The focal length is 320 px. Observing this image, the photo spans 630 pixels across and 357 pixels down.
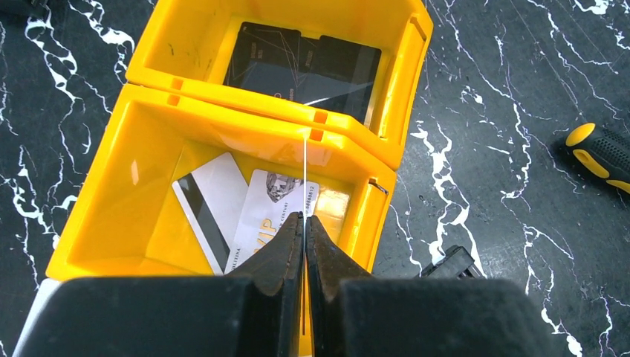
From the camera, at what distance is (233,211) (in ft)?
0.826

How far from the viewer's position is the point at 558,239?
0.238 m

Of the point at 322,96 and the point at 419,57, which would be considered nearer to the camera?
the point at 419,57

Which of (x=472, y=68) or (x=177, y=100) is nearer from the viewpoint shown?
(x=177, y=100)

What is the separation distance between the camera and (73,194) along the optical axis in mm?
263

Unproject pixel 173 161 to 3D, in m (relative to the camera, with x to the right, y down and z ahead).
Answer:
(-0.107, -0.016, 0.252)

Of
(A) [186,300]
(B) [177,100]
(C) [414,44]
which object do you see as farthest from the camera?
(C) [414,44]

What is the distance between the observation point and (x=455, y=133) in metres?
0.256

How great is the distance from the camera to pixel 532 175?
24.7 centimetres

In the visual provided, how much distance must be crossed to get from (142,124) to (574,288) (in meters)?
0.323

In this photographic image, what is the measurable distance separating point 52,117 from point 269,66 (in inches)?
7.67

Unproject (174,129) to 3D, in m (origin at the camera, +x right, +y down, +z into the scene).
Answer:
(-0.098, -0.038, 0.234)

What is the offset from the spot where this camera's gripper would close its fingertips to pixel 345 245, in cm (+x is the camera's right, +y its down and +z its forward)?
(2.5, 2.3, 5.8)

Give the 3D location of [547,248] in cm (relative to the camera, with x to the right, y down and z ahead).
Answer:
(17.8, 5.0, 23.7)

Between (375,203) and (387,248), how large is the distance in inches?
2.04

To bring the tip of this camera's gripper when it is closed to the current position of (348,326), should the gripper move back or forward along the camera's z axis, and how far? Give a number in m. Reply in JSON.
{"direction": "back", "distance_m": 0.115}

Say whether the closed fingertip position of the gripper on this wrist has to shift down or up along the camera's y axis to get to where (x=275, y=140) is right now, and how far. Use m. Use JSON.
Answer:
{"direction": "up", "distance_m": 0.042}

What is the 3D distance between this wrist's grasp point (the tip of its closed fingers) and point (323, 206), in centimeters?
9.9

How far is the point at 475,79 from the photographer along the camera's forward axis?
0.264m

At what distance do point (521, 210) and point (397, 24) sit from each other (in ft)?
0.557

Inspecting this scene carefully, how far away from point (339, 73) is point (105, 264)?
0.722 feet

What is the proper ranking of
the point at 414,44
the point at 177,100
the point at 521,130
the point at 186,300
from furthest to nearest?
the point at 521,130 > the point at 414,44 > the point at 177,100 > the point at 186,300

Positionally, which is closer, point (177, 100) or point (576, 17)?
point (177, 100)

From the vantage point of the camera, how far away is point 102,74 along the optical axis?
0.282 metres

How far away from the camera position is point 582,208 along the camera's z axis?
0.241 m

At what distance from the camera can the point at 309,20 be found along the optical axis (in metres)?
0.263

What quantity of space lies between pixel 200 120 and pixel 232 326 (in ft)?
0.587
